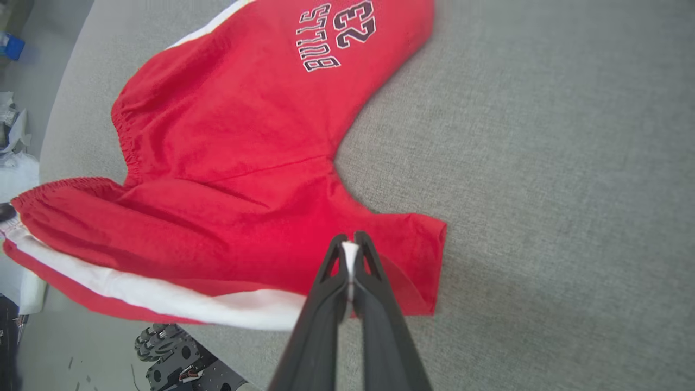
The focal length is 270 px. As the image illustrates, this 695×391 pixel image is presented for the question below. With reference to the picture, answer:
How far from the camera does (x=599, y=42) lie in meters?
0.140

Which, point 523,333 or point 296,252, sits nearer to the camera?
point 523,333

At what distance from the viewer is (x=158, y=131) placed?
0.230 metres

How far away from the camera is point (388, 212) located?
170 mm

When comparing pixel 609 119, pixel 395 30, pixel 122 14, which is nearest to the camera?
pixel 609 119

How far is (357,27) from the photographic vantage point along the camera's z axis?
19.1cm

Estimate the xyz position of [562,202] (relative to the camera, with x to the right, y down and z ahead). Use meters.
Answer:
(0.112, -0.008, 0.136)

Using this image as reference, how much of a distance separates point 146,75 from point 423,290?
29.6 centimetres

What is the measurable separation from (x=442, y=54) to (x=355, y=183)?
0.100 metres

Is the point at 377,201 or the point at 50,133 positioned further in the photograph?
the point at 50,133

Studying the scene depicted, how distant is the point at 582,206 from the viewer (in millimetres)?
132

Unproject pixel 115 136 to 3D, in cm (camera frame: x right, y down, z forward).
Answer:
(-27.2, -9.6, 30.6)

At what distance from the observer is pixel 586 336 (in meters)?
0.128

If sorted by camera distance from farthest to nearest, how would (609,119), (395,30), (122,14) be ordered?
(122,14)
(395,30)
(609,119)

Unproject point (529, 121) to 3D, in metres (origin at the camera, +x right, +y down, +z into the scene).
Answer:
(0.102, -0.054, 0.146)

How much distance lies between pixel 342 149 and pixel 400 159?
0.042 m

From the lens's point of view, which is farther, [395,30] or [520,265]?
[395,30]

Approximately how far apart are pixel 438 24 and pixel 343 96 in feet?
0.257

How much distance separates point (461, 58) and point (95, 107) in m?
0.448

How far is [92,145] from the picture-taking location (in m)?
0.333

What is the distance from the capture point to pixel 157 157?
0.227 meters

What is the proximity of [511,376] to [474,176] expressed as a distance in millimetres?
111

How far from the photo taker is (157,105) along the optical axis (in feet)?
0.772
